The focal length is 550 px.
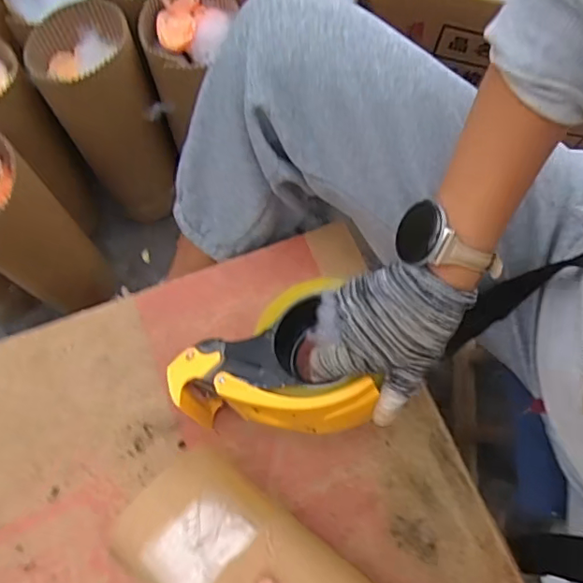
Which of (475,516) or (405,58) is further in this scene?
(475,516)

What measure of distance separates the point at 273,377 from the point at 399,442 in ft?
0.464

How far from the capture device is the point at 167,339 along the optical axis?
491 mm

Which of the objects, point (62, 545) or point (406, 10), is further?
point (406, 10)

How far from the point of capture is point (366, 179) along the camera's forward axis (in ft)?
1.373

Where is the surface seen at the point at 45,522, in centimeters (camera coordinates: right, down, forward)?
(-19.7, 18.5, 44.1)

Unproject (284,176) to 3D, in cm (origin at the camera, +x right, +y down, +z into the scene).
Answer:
(-0.6, -9.2, 44.0)

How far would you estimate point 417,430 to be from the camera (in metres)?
0.473

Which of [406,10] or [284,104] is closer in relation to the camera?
[284,104]

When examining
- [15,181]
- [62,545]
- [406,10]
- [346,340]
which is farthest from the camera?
[406,10]

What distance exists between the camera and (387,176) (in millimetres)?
408

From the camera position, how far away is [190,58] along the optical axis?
567 mm

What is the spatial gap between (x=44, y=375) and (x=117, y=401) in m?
0.068

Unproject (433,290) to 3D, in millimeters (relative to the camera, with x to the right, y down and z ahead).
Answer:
(92, -1, 355)

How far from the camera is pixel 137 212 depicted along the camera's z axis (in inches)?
29.86

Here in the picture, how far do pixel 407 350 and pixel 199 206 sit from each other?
0.818 ft

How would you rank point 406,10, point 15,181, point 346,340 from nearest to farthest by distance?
point 346,340 → point 15,181 → point 406,10

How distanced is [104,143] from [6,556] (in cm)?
40.4

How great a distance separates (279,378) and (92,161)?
14.87 inches

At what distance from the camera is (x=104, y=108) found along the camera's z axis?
55.6cm

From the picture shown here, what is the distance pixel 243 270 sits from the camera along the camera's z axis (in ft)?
1.730

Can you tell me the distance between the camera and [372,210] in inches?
17.39

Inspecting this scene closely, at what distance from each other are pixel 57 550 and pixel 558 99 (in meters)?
0.472
